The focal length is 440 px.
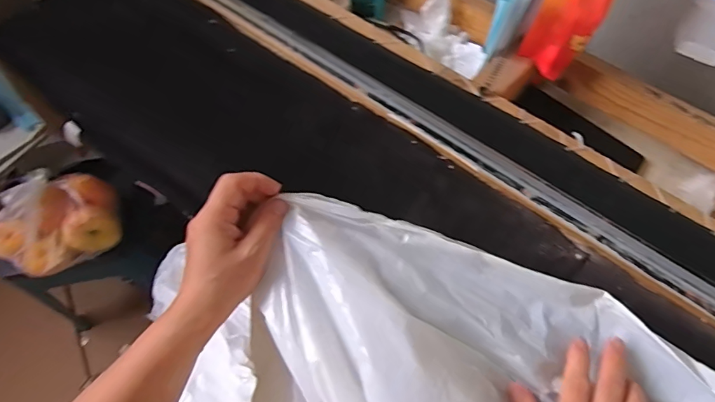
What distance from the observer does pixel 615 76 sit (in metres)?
0.48

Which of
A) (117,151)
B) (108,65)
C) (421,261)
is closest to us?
(421,261)

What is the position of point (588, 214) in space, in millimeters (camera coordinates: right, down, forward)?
(248, 14, 451)

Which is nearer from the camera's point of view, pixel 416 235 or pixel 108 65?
pixel 416 235

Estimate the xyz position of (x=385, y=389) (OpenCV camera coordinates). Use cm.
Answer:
(2.2, 14.4, 33.1)

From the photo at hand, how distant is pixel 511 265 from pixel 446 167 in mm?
141

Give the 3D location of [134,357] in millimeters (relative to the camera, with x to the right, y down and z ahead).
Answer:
(-169, 121, 352)

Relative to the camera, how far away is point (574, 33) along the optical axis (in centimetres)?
41.7

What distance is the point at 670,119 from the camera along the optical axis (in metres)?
0.46

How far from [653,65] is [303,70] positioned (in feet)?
1.65

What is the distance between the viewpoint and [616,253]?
433 millimetres

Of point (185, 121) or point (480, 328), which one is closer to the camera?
point (480, 328)

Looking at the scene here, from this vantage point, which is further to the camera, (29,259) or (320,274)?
(29,259)

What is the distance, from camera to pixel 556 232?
456mm

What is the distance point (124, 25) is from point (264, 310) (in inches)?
24.24

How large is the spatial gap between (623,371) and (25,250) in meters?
0.95

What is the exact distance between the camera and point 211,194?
0.38 metres

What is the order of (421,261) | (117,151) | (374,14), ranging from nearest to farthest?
(421,261) → (374,14) → (117,151)

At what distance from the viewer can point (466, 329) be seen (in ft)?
1.24

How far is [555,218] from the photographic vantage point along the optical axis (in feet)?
1.50

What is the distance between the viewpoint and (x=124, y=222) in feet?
2.89

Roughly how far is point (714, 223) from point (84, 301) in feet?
4.11

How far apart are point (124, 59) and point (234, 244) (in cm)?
60.1
